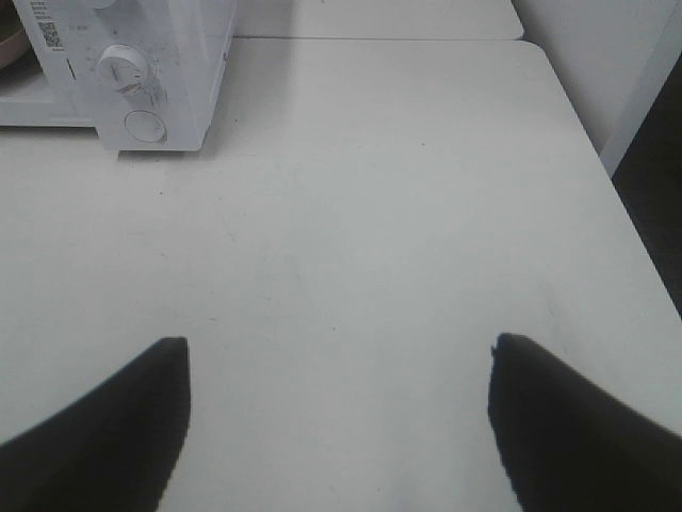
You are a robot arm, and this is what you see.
1. Is the round button located at [145, 127] positioned to the left or right of the gripper in this frame?
1) left 2) right
1
2. The round white knob located at [122, 69] left of the gripper?
1) Yes 2) No
1
3. What distance along the pointing axis separates the jaws from the round button located at [145, 127]?
1) 10cm 2) 25cm 3) 16cm 4) 40cm
4
